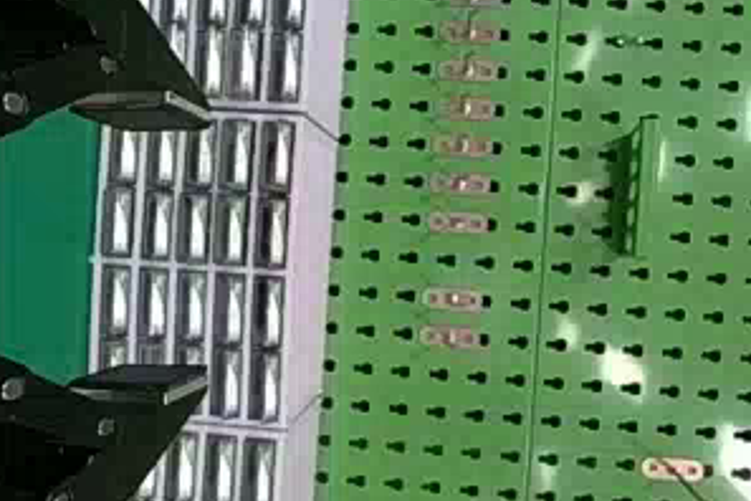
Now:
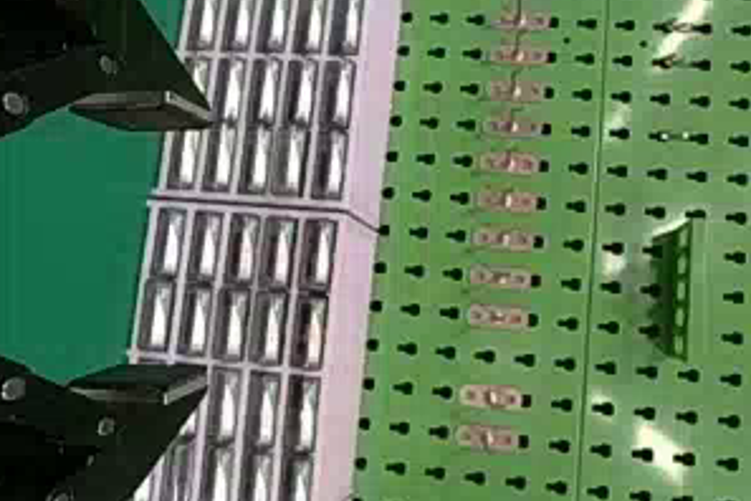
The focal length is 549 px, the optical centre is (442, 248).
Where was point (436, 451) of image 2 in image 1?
[401, 351]
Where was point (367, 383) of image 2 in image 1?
[333, 289]
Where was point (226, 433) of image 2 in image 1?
[195, 333]
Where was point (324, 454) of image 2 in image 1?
[293, 350]
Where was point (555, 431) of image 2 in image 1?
[513, 329]
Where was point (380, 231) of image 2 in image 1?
[340, 140]
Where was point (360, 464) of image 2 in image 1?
[329, 366]
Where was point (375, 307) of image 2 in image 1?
[338, 215]
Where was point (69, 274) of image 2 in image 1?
[23, 175]
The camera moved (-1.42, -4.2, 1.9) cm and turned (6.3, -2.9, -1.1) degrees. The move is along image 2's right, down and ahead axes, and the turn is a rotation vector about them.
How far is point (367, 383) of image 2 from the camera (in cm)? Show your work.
In image 1: (333, 289)
Lens distortion: small
With the camera's turn undone = (333, 289) rotated by (-6.3, 2.9, 1.1) degrees = (359, 348)
Shift in y = 348 - 383 = -35 px
Pixels from centre = 348 - 248 = 100 px
Depth = (focal length * move down - pixels from centre * move ahead) / shift = (549 * (-4.2) - 100 * 1.9) / (-35) = (-2305.8 - 190) / (-35) = -2495.8 / (-35) = 71.3 cm
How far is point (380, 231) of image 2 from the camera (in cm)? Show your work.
In image 1: (340, 140)
Lens distortion: small
With the camera's turn undone = (340, 140) rotated by (-6.3, 2.9, 1.1) degrees = (371, 201)
Shift in y = 201 - 231 = -30 px
Pixels from centre = 201 - 248 = -47 px
Depth = (focal length * move down - pixels from centre * move ahead) / shift = (549 * (-4.2) - (-47) * 1.9) / (-30) = (-2305.8 - (-89.3)) / (-30) = -2216.5 / (-30) = 73.9 cm
